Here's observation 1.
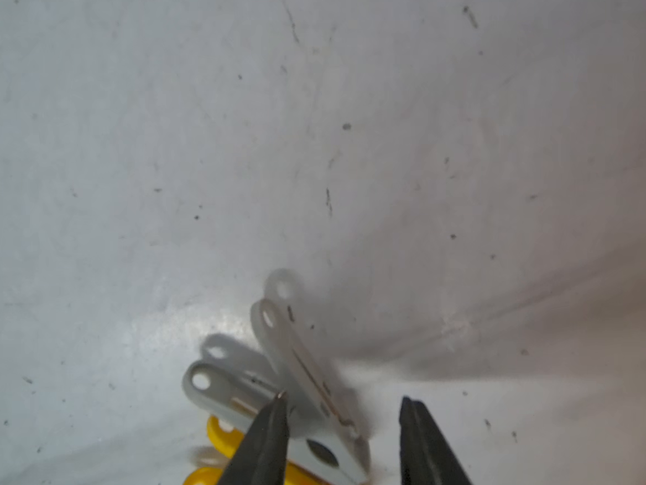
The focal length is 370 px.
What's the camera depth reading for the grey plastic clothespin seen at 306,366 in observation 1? 0.11 m
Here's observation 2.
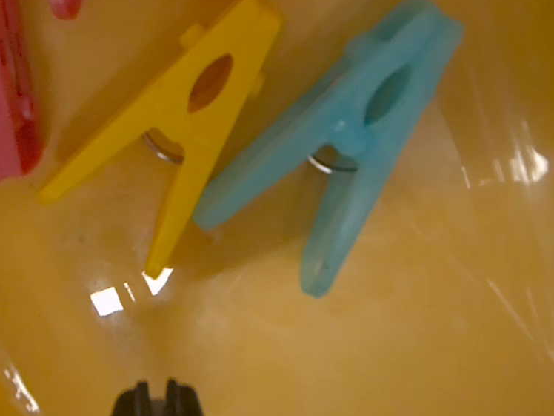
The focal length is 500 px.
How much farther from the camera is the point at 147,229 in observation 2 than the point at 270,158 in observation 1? 0.02 m
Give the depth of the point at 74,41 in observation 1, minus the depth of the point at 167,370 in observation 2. -0.05 m
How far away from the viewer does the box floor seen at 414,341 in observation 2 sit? 0.13 m
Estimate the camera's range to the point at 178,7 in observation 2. 0.09 m
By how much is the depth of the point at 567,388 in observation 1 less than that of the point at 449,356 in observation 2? 0.03 m
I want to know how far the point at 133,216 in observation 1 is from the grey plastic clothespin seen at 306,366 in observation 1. 0.06 m
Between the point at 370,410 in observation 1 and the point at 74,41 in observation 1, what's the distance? 0.12 m
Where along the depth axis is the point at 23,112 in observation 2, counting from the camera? 0.09 m
